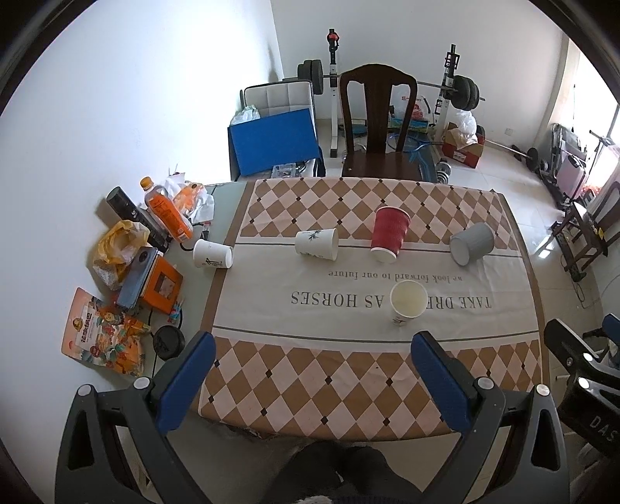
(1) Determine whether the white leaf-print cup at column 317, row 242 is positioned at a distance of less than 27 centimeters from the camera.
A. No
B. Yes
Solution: A
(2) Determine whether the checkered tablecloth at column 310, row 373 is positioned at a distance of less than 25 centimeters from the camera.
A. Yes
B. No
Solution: B
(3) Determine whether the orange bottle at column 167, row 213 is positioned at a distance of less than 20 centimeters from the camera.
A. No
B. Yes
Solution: A
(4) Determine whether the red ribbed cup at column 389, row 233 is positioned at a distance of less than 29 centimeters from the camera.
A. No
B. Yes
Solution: A
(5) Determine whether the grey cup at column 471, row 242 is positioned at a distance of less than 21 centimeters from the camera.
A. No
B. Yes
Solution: A
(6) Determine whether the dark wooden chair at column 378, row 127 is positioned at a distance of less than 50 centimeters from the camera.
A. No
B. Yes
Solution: A
